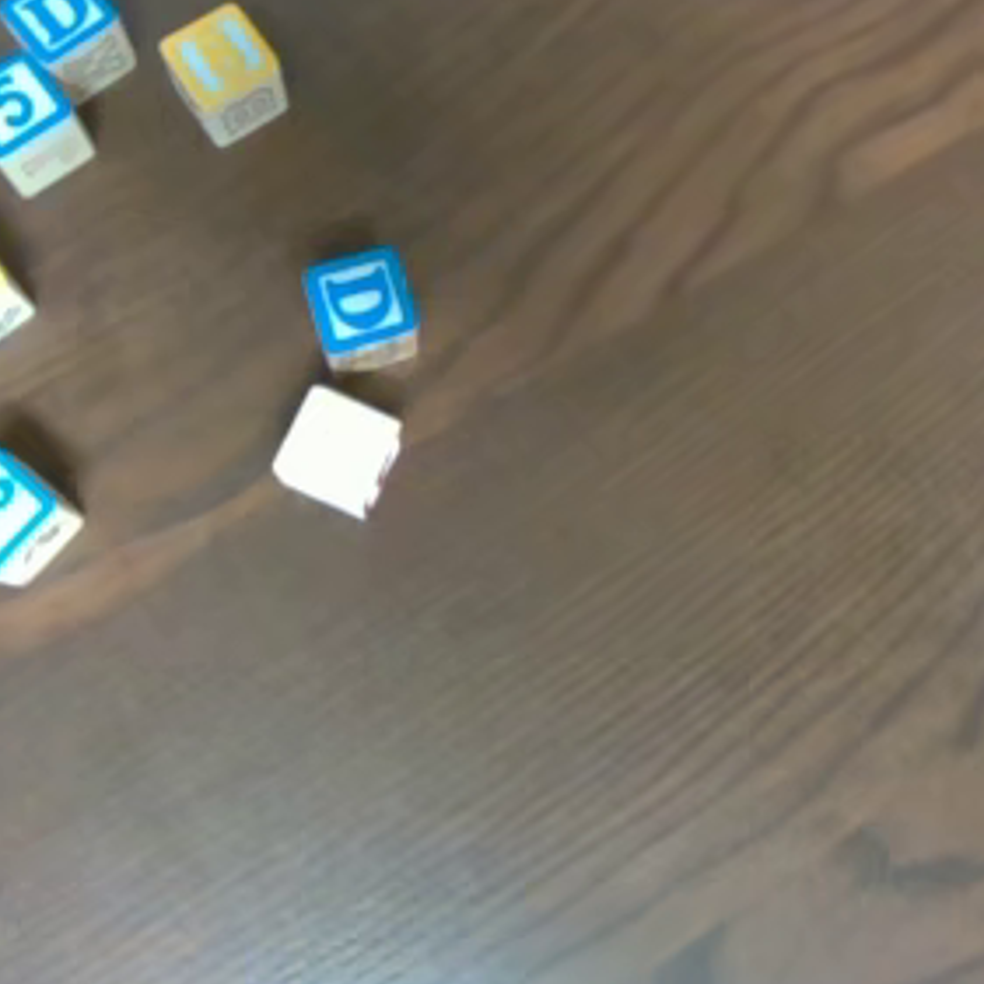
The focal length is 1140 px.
How wide must the gripper open to fit around the pale yellow-faced cube seen at (225,75) (centimeters)? Format: JSON
Answer: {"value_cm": 3}
What is the distance between the camera and the pale yellow-faced cube seen at (225,75) (centimeters)? Format: JSON
Answer: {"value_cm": 39}
how far apart the blue-faced cube seen at (1,516) and the pale yellow-faced cube seen at (225,75)
In centimeters, please. Format: JSON
Answer: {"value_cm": 16}
